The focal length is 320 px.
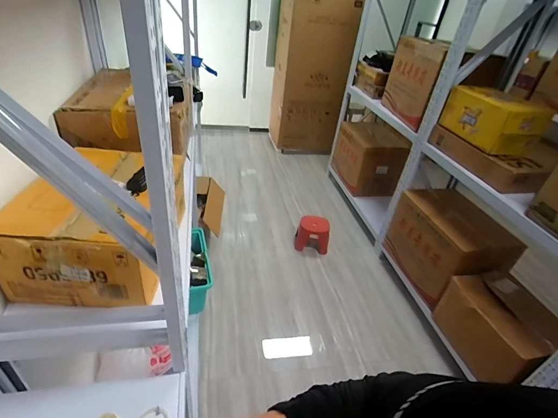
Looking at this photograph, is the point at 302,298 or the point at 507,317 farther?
the point at 302,298

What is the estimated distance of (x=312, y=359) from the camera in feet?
5.703

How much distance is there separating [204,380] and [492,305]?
56.51 inches

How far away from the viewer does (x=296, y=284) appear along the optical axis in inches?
88.50

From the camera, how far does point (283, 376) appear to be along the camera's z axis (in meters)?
1.673

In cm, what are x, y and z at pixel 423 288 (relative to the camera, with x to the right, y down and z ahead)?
(87.5, 48.2, 197.6)

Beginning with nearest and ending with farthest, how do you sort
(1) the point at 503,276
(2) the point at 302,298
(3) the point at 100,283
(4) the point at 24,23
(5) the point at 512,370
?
(3) the point at 100,283
(4) the point at 24,23
(5) the point at 512,370
(1) the point at 503,276
(2) the point at 302,298

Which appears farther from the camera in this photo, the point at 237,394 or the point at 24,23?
the point at 237,394

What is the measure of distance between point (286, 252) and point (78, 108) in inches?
70.23

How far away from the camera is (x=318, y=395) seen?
0.406 m

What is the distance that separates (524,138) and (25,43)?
1.972 m

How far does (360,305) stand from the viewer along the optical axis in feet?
6.949

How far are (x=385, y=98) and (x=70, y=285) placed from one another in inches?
104.32

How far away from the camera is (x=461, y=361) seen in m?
1.643

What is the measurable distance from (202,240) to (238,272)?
0.491 metres

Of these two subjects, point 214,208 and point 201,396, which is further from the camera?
point 214,208

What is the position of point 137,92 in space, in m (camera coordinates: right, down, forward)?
(-0.150, -0.123, 0.337)

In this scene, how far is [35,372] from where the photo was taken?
827 mm

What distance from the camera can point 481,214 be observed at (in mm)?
2053

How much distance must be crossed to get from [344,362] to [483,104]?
1505 mm

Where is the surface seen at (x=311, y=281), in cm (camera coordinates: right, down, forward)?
(21.4, 48.7, 214.7)

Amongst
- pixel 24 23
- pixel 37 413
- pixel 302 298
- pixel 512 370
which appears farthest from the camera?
pixel 302 298

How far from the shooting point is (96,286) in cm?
70.7
